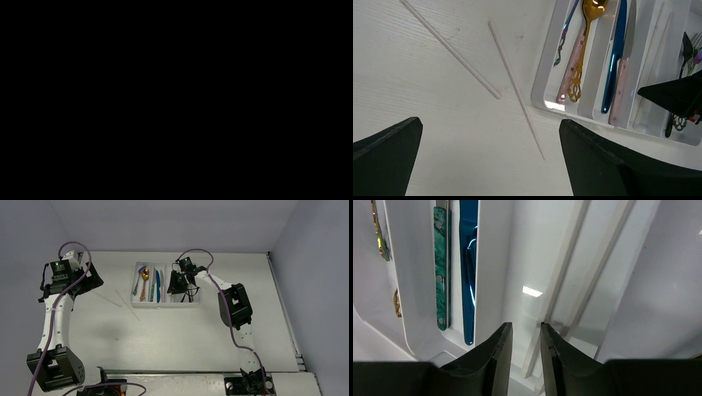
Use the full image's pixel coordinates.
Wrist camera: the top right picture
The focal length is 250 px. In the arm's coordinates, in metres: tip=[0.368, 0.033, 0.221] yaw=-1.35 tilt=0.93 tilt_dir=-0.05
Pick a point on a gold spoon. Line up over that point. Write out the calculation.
Gold spoon: at (586, 35)
Where the gripper would land: (447, 107)
Error right in the image ≈ 0.212 m
Error up in the image ≈ 0.110 m
Image right, in the arm's axes = (cos(yaw), sin(yaw)) = (cos(-1.35), sin(-1.35)) = (0.219, -0.976)
Image up, in the arm's axes = (-sin(yaw), cos(yaw)) = (0.976, 0.219)
Move = error right × image right + error up × image up = 0.212 × (0.219, -0.976) + 0.110 × (0.976, 0.219) = (0.154, -0.183) m
Goal = tip + move = (0.368, 0.033) + (0.154, -0.183) = (0.522, -0.150) m
Distance to move = √(0.154² + (-0.183)²) = 0.239 m
Already lined up (within 0.02 m)? 0.239 ≥ 0.02, so no
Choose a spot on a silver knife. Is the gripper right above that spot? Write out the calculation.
Silver knife: at (627, 60)
Where the gripper would land: (447, 107)
Error right in the image ≈ 0.308 m
Error up in the image ≈ 0.076 m
Image right, in the arm's axes = (cos(yaw), sin(yaw)) = (cos(-1.35), sin(-1.35)) = (0.219, -0.976)
Image up, in the arm's axes = (-sin(yaw), cos(yaw)) = (0.976, 0.219)
Move = error right × image right + error up × image up = 0.308 × (0.219, -0.976) + 0.076 × (0.976, 0.219) = (0.142, -0.284) m
Goal = tip + move = (0.368, 0.033) + (0.142, -0.284) = (0.510, -0.251) m
Distance to move = √(0.142² + (-0.284)²) = 0.318 m
Lined up (within 0.02 m)? 0.318 ≥ 0.02, so no
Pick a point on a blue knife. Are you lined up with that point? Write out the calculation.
Blue knife: at (615, 47)
Where the gripper would land: (447, 107)
Error right in the image ≈ 0.280 m
Error up in the image ≈ 0.097 m
Image right, in the arm's axes = (cos(yaw), sin(yaw)) = (cos(-1.35), sin(-1.35)) = (0.219, -0.976)
Image up, in the arm's axes = (-sin(yaw), cos(yaw)) = (0.976, 0.219)
Move = error right × image right + error up × image up = 0.280 × (0.219, -0.976) + 0.097 × (0.976, 0.219) = (0.156, -0.252) m
Goal = tip + move = (0.368, 0.033) + (0.156, -0.252) = (0.524, -0.219) m
Distance to move = √(0.156² + (-0.252)²) = 0.296 m
Lined up (within 0.02 m)? 0.296 ≥ 0.02, so no
